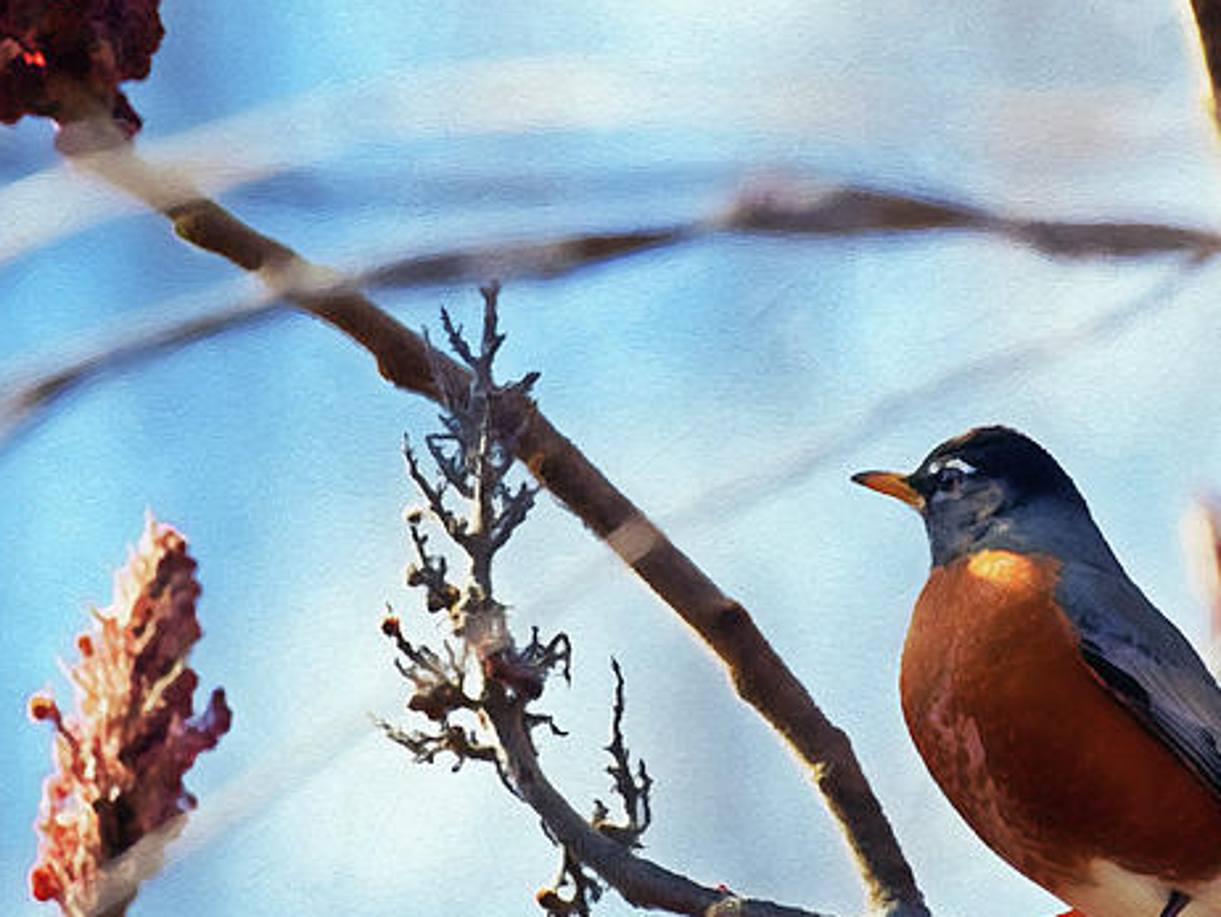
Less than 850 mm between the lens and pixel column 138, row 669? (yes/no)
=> No
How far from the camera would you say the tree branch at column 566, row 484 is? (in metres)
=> 1.041 m
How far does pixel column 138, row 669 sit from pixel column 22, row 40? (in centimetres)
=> 20.1 cm
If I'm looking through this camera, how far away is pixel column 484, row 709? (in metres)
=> 1.024 m
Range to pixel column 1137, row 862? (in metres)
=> 1.473 m
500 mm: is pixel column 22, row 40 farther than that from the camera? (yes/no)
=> Yes
